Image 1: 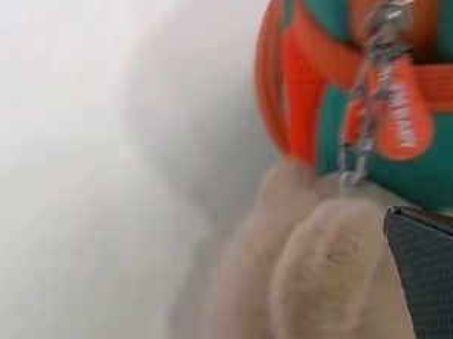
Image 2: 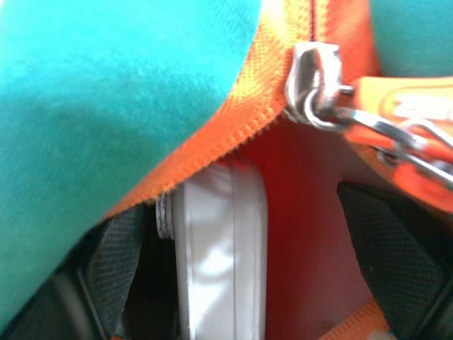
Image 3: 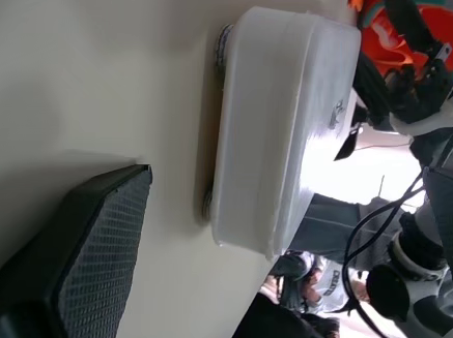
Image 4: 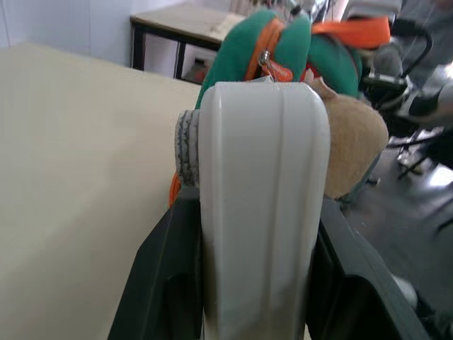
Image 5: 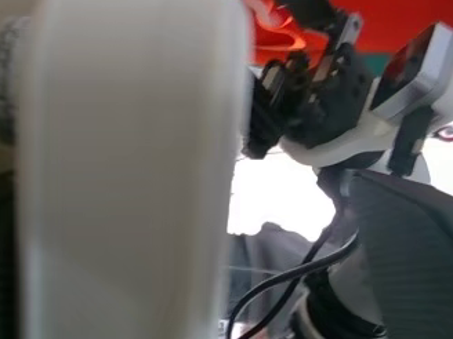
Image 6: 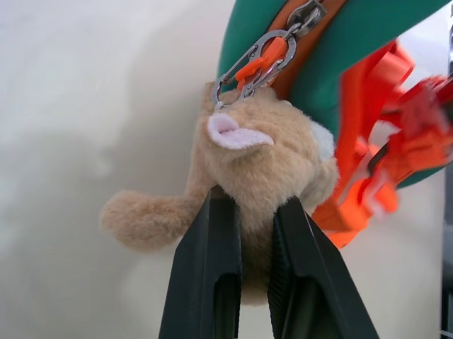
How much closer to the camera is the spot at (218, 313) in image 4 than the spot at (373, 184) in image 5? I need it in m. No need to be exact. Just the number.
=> 0.04
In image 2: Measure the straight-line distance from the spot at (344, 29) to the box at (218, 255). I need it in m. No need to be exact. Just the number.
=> 0.06
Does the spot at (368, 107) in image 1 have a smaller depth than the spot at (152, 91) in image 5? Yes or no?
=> no
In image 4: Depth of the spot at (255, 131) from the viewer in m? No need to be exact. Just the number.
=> 0.06
